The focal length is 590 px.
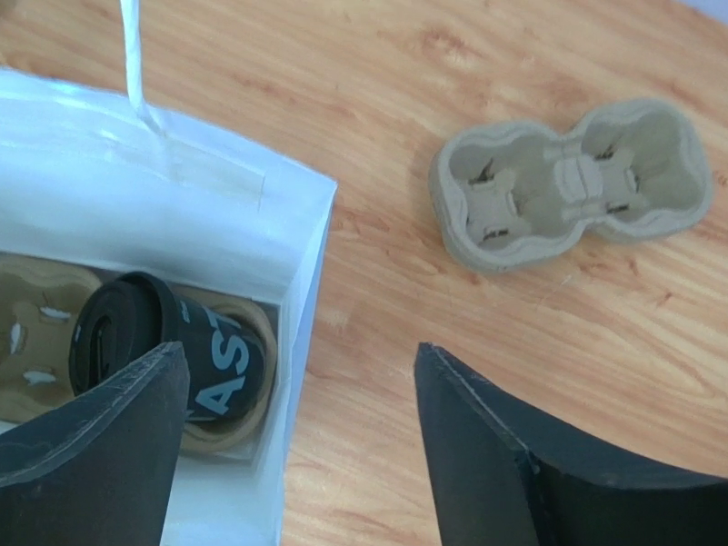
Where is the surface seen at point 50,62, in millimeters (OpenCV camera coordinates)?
(-247, -167, 441)

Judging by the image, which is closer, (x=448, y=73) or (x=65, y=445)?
(x=65, y=445)

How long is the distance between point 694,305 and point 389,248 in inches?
10.57

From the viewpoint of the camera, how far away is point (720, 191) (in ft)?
1.815

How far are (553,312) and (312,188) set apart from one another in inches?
13.62

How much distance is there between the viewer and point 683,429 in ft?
1.640

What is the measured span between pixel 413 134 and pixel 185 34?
20.4 cm

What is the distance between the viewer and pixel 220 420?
0.372 m

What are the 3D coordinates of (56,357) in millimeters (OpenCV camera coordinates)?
(-219, 60, 395)

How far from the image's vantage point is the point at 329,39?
0.498 meters

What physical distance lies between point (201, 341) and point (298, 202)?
0.470 ft

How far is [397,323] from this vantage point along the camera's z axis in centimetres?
46.3

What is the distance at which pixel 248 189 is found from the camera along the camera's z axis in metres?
0.218

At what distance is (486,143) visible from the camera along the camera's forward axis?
1.444 feet

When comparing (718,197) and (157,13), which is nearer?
(157,13)

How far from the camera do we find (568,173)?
446 mm

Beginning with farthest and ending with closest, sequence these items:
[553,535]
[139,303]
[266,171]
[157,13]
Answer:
1. [157,13]
2. [139,303]
3. [266,171]
4. [553,535]

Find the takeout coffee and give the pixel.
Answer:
(199, 359)
